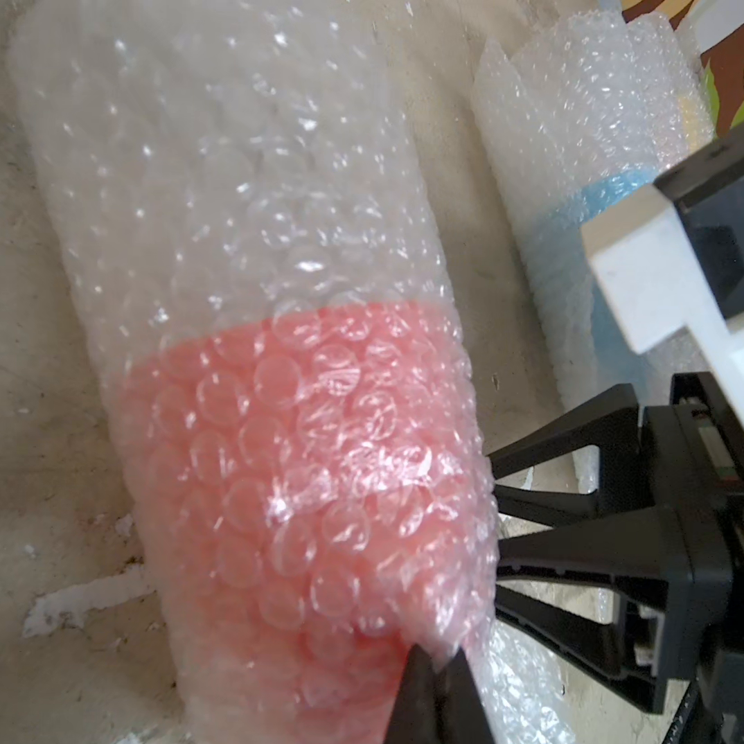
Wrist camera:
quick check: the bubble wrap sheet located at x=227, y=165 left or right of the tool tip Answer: left
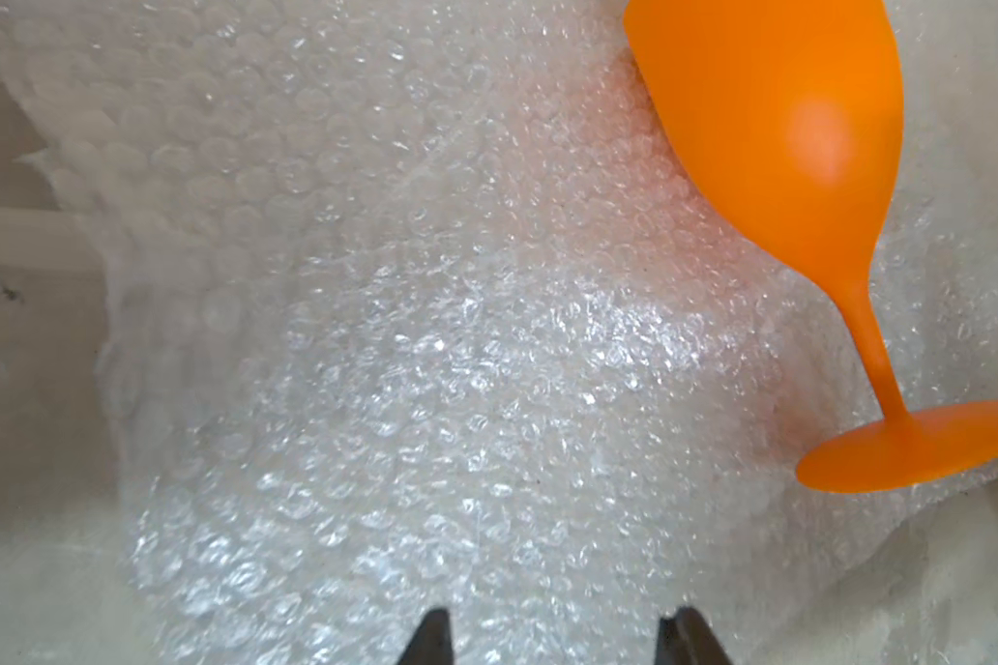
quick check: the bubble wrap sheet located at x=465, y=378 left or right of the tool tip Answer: left
